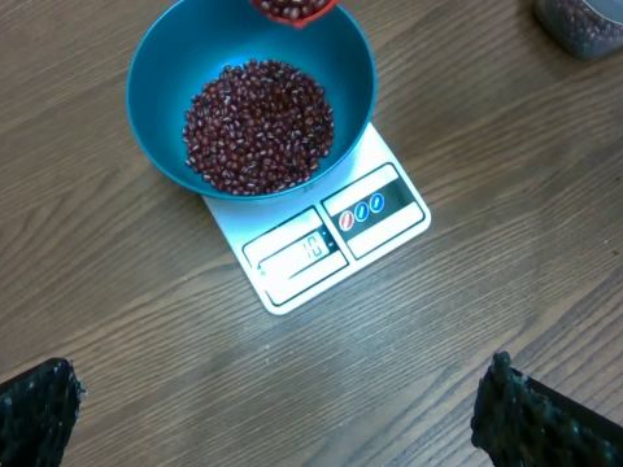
which one is more distant pixel 217,433 or pixel 579,435 pixel 217,433
Camera distance of pixel 288,318 (centimeters)? 34 centimetres
From where this photo was taken, how far away is pixel 495,437 (centimeters)? 9 centimetres
the depth at pixel 87,354 (centimeters)? 33 centimetres
What's the length of the vector from pixel 288,318 to pixel 87,354 (centimeters)? 17 centimetres
How far away from the viewer does pixel 478,339 sit (centimeters)? 34 centimetres
